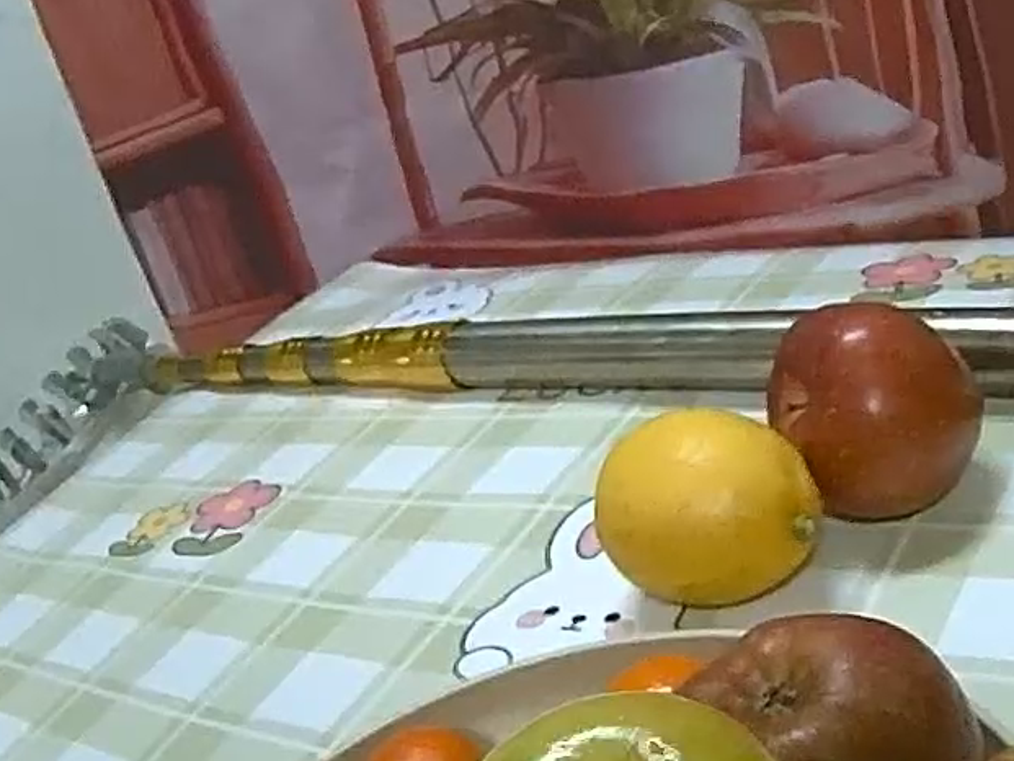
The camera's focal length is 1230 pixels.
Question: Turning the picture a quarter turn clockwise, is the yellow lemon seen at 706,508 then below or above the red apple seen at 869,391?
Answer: above

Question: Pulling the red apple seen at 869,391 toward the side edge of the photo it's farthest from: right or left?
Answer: left

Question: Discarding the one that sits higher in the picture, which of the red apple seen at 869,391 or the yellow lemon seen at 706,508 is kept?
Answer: the yellow lemon

